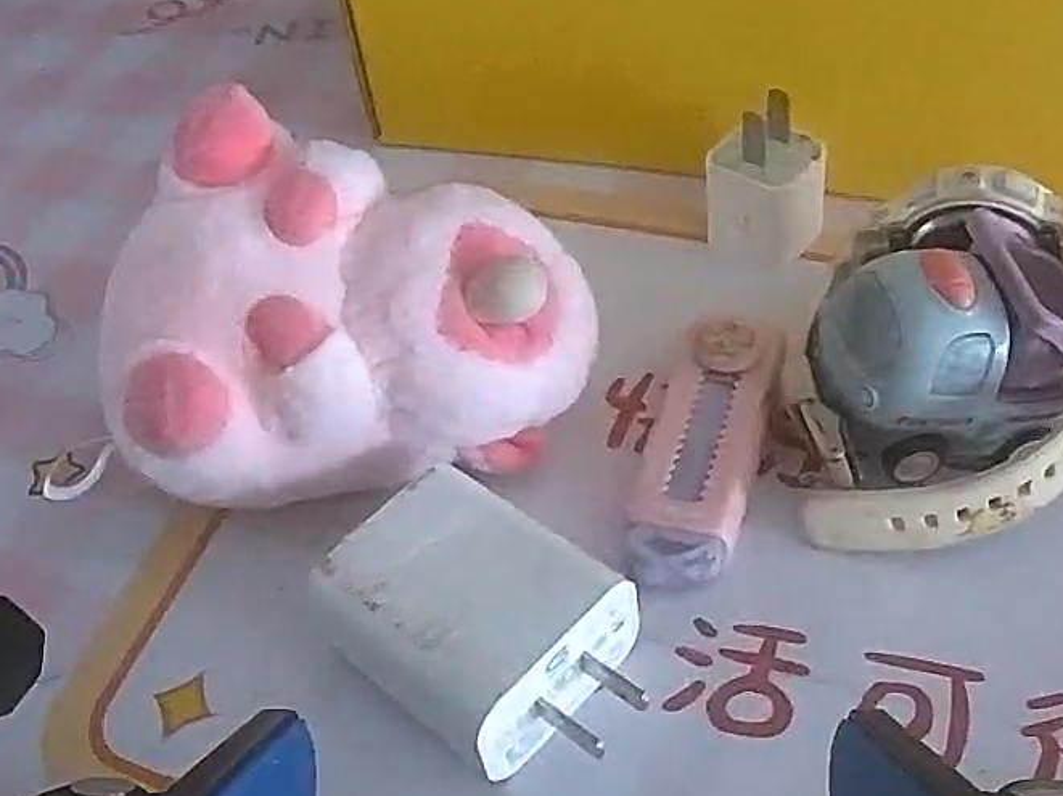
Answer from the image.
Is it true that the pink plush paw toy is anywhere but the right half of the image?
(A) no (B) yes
B
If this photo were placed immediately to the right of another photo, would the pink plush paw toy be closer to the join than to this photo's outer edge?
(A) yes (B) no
A
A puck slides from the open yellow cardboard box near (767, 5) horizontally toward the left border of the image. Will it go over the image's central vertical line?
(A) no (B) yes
B
